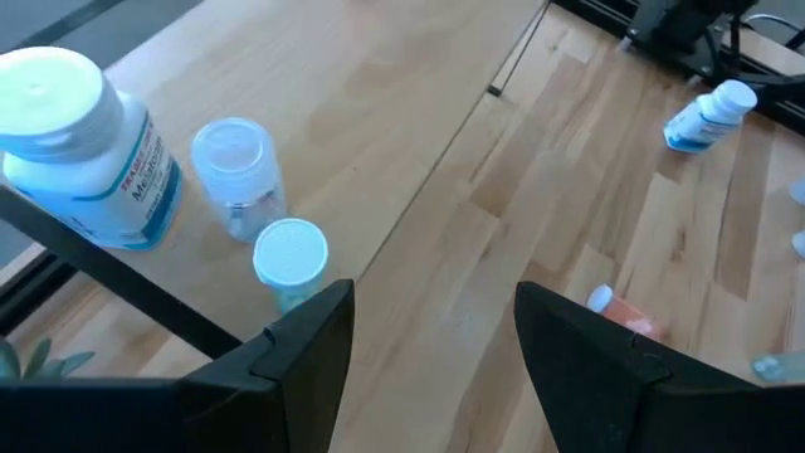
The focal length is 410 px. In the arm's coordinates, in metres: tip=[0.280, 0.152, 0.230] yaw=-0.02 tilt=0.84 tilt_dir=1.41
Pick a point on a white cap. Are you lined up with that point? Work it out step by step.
White cap: at (292, 252)
Where the gripper would land if it went straight down: (371, 394)
Gap right in the picture ≈ -0.046 m
Gap up in the picture ≈ 0.027 m
Picture right, in the arm's axes = (cos(yaw), sin(yaw)) = (cos(-0.02), sin(-0.02)) = (1.000, -0.020)
Picture up, in the arm's axes = (-sin(yaw), cos(yaw)) = (0.020, 1.000)
Move = gap right × picture right + gap up × picture up = -0.046 × (1.000, -0.020) + 0.027 × (0.020, 1.000) = (-0.045, 0.028) m
Target = tip + move = (0.280, 0.152) + (-0.045, 0.028) = (0.235, 0.180) m
Distance to move = √((-0.045)² + 0.028²) = 0.053 m
Lined up (within 0.02 m)? 0.053 ≥ 0.02, so no
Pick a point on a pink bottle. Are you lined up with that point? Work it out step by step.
Pink bottle: at (605, 302)
Where the gripper would land if it went straight down: (371, 394)
Gap right in the picture ≈ 0.211 m
Gap up in the picture ≈ 0.081 m
Picture right, in the arm's axes = (cos(yaw), sin(yaw)) = (cos(-0.02), sin(-0.02)) = (1.000, -0.020)
Picture up, in the arm's axes = (-sin(yaw), cos(yaw)) = (0.020, 1.000)
Move = gap right × picture right + gap up × picture up = 0.211 × (1.000, -0.020) + 0.081 × (0.020, 1.000) = (0.213, 0.077) m
Target = tip + move = (0.280, 0.152) + (0.213, 0.077) = (0.493, 0.229) m
Distance to move = √(0.213² + 0.077²) = 0.226 m
Lined up (within 0.02 m)? 0.226 ≥ 0.02, so no
